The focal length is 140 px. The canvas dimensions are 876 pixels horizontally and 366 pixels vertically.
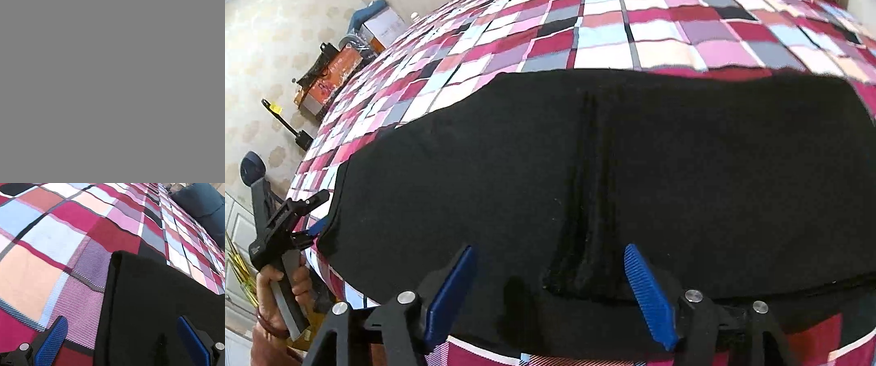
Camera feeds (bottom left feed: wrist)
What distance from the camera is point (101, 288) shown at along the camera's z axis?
13.9 cm

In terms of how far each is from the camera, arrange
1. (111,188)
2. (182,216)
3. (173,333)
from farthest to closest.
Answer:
(182,216), (111,188), (173,333)

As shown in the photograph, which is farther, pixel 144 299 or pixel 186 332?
pixel 144 299

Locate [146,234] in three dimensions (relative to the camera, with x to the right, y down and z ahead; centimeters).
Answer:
(6.2, -7.4, 24.7)

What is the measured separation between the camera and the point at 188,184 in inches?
23.49

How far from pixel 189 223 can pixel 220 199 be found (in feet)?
1.279

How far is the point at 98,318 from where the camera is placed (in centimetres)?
12.0

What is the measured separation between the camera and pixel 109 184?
1.090ft

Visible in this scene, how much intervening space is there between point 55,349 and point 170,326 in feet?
0.392

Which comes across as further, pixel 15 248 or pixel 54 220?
pixel 54 220

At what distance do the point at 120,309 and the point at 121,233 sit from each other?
0.418ft

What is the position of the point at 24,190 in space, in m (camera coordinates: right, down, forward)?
(-0.148, -0.138, 0.164)

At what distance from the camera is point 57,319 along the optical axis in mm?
96

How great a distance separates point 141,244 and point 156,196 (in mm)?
443

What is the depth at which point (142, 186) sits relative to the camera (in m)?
0.527

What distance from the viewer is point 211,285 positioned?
29.5cm

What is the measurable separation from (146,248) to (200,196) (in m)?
0.703

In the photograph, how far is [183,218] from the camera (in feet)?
1.765

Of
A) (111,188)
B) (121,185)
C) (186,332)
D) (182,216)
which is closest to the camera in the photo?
(186,332)

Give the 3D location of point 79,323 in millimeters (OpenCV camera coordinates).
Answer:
(-28, 41, 110)

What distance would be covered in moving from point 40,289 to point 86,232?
0.321 ft

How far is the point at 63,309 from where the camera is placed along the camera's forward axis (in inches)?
4.34

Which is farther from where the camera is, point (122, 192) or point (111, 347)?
point (122, 192)
